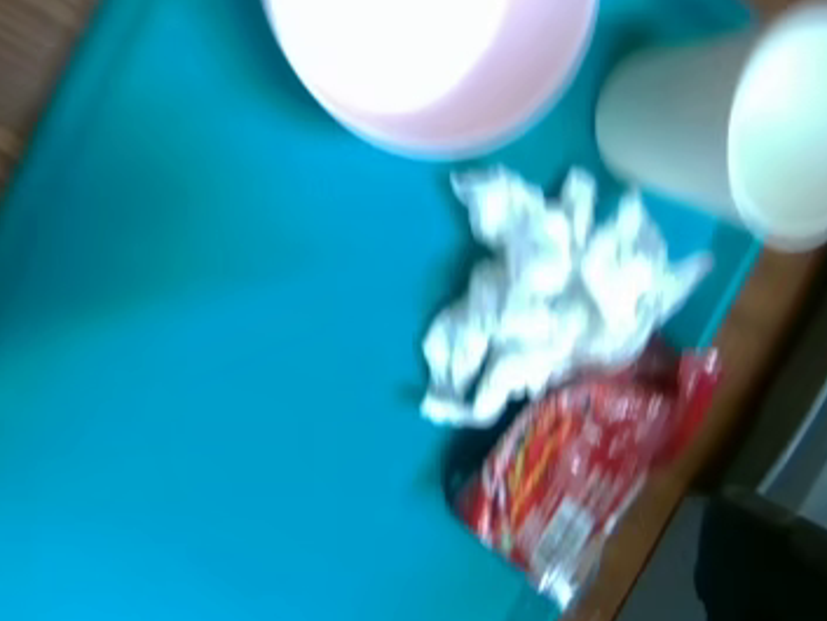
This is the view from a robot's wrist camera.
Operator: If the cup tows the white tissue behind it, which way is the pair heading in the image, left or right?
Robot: right
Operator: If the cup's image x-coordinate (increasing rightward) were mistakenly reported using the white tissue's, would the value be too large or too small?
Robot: too small
